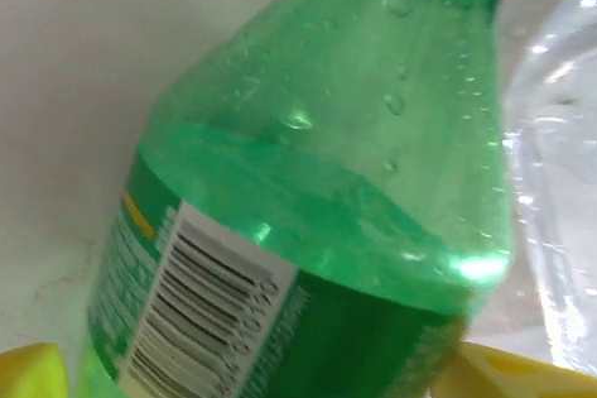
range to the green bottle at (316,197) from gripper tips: 4.5 centimetres
